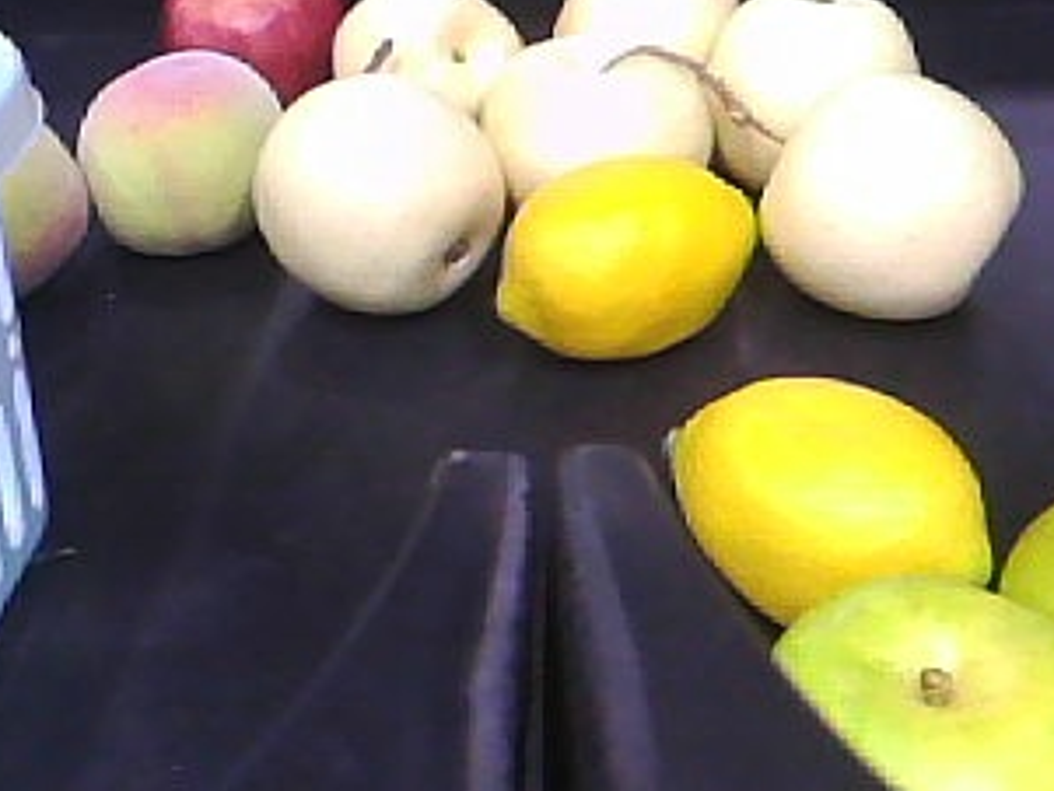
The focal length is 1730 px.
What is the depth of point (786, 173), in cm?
57.3
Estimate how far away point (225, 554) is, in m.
0.510
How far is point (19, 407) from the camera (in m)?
0.484
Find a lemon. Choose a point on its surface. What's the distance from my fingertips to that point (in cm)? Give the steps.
Where the fingertips would meet: at (529, 581), depth ≈ 12.0 cm
Lemon: at (632, 246), depth ≈ 54.8 cm
Forward = object depth - fingertip depth = 54.8 - 12.0 = 42.8 cm
Right of the fingertips ≈ 3.3 cm
Down from the fingertips ≈ 0.1 cm
Straight-line distance = √(forward² + right² + down²) = √(42.8² + 3.3² + 0.1²) = 42.9 cm
